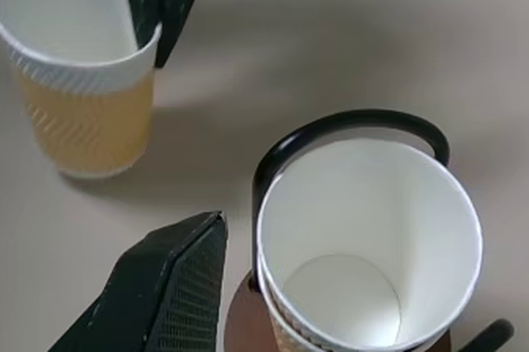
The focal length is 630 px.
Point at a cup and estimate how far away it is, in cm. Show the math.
Position in the image: (59, 8)
Endpoints: (19, 88), (158, 37)
Apparent span = √((158 − 19)² + (88 − 37)²) = 148 px
Real span ≈ 6.2 cm
Distance from the camera = focal length × real span ÷ apparent span = 630 × 6.2 ÷ 148 = 26.4 cm
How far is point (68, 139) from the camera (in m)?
0.283
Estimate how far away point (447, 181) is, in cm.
21.5
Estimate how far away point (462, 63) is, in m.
0.394
